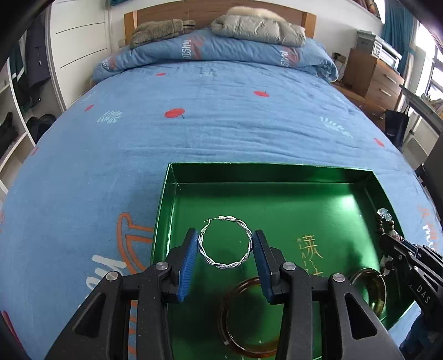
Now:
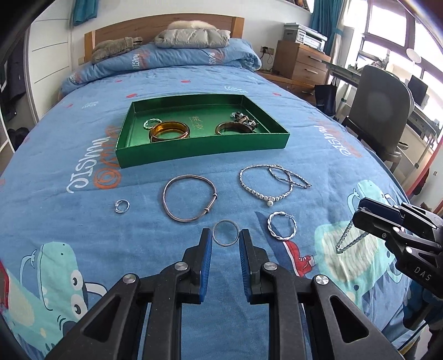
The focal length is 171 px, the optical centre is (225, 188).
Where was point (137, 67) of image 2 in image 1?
[188, 57]
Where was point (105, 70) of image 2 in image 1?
[147, 57]
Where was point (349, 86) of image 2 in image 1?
[421, 119]
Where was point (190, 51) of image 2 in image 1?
[257, 45]
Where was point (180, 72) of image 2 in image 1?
[247, 73]
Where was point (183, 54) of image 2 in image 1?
[249, 48]
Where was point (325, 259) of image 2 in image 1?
out of view
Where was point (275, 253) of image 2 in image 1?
out of view
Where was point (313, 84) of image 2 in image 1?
[385, 107]
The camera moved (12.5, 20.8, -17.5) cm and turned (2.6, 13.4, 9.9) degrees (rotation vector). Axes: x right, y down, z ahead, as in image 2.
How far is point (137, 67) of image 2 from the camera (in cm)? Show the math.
Same point in image 1: (188, 57)
Lens distortion: too large to triangulate
Depth by eye ≈ 83.5 cm
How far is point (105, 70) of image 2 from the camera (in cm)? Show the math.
Same point in image 1: (147, 57)
Lens distortion: too large to triangulate
Depth by eye ≈ 75.3 cm
